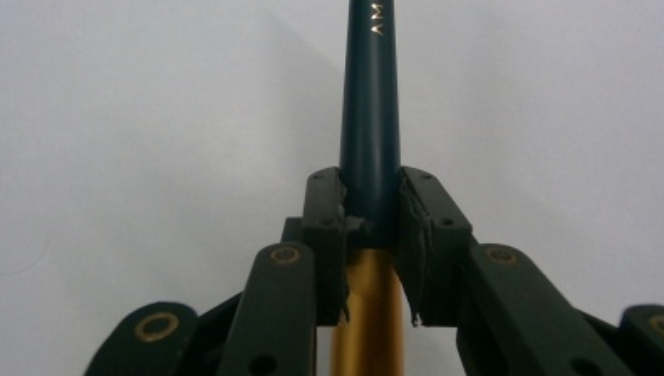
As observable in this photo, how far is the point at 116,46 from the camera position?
0.185 m

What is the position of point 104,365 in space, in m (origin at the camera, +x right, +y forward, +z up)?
(-0.031, 0.050, -0.024)

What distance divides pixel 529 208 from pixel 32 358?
220 mm

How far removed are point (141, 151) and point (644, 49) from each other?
23.4cm

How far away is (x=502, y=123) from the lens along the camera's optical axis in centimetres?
15.9

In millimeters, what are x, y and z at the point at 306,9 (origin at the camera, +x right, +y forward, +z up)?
(-13, 179, 89)

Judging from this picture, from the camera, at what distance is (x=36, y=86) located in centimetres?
18.4

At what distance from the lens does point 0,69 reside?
0.187 m

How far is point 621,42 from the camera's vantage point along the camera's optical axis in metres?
0.161

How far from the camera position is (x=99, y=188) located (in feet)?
0.557

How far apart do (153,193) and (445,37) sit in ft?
0.504

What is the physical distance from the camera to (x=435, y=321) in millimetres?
74

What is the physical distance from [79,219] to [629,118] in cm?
24.9

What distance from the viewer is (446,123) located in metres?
0.161

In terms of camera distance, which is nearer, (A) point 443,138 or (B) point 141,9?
(A) point 443,138

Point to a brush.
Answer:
(369, 108)

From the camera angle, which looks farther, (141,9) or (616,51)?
(141,9)
